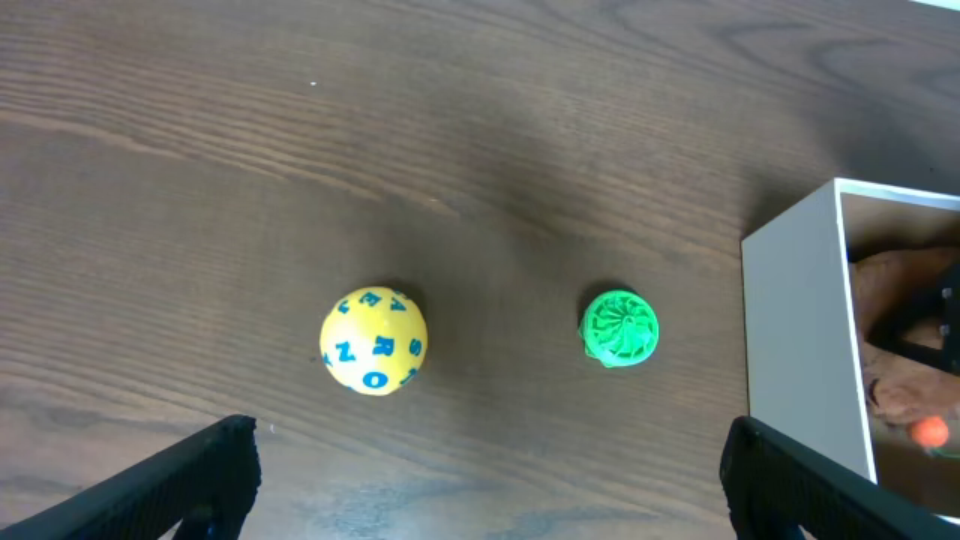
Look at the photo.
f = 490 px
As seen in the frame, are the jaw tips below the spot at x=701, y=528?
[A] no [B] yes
[A] no
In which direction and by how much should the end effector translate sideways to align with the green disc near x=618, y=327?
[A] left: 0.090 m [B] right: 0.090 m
[B] right: 0.090 m
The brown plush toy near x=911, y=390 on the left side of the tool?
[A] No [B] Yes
[A] No
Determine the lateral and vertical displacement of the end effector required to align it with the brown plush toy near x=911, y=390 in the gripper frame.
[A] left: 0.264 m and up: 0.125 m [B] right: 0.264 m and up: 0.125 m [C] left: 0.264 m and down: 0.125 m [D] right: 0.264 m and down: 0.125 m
[D] right: 0.264 m and down: 0.125 m
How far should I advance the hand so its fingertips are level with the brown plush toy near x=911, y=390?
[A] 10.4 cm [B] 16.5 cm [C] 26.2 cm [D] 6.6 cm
[B] 16.5 cm
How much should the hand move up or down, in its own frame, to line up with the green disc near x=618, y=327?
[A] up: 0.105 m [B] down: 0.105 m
[B] down: 0.105 m
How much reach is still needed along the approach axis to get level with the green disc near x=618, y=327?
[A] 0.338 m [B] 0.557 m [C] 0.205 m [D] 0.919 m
[C] 0.205 m
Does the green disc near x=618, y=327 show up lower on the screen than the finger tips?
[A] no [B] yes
[A] no
